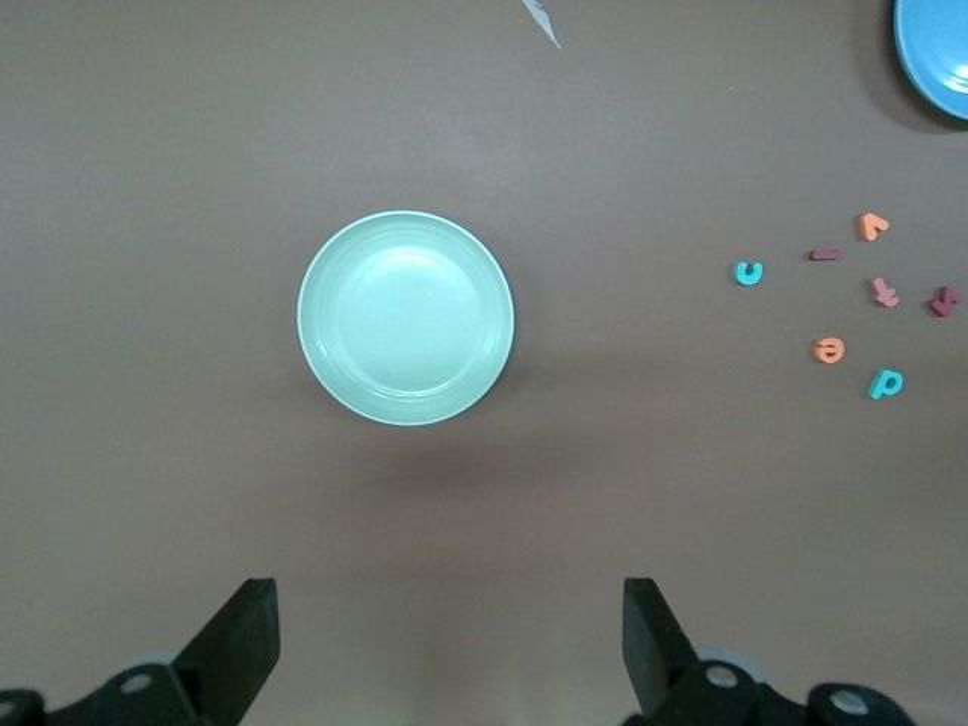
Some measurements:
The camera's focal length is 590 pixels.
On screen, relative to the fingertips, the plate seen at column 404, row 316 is higher.
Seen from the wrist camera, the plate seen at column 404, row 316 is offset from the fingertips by 70 millimeters left.
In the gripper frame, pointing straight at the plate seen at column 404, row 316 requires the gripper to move up.
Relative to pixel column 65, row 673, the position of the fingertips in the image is higher.
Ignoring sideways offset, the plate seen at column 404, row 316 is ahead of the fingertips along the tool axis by 402 millimeters.
